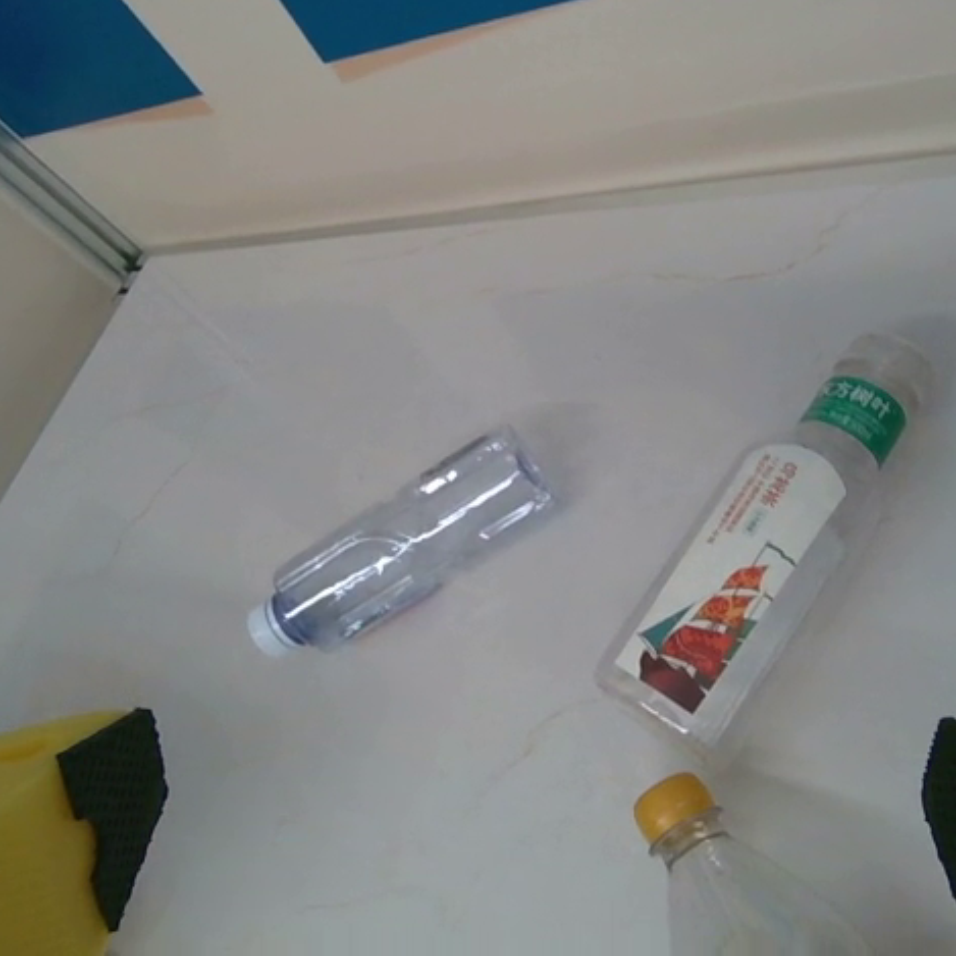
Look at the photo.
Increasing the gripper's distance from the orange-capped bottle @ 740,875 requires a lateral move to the left.
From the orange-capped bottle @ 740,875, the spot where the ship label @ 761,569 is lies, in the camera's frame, 14 mm right, 108 mm up and 24 mm forward.
